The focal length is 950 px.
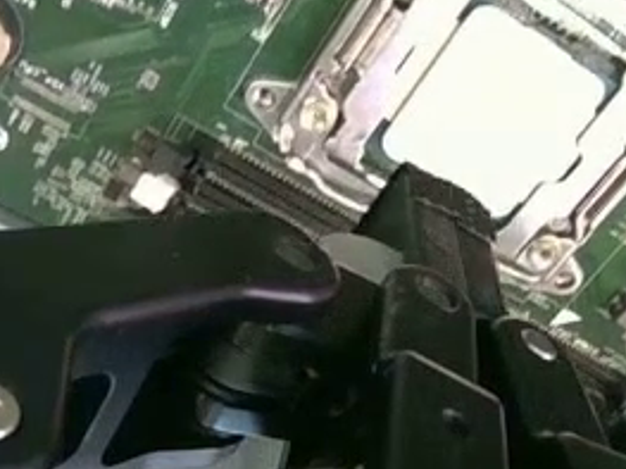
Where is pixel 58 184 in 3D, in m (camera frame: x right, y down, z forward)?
(-0.066, -0.013, 0.251)

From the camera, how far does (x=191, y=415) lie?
11.0cm

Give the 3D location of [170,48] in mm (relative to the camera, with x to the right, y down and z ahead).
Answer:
(-34, -45, 232)

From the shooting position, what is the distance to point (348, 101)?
0.752 ft

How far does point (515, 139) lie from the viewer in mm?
230

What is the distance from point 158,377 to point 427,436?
34 mm

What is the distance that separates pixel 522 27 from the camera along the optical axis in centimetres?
21.7

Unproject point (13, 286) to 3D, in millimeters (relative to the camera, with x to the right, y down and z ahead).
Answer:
(-27, 5, 88)

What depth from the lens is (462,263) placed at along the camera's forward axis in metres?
0.14

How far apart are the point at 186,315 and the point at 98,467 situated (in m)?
0.02

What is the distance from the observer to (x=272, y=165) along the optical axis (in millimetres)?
245

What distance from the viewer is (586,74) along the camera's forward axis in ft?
0.73

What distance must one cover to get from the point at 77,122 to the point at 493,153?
0.10m

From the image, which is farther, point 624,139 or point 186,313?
point 624,139

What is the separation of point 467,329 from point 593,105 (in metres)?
0.12

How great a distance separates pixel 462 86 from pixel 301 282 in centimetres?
12.6

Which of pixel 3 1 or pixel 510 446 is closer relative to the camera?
pixel 510 446

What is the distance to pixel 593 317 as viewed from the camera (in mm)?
263

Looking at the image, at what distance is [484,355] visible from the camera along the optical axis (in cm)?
12.4

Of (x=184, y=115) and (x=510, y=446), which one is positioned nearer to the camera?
(x=510, y=446)

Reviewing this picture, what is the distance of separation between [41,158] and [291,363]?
156 millimetres
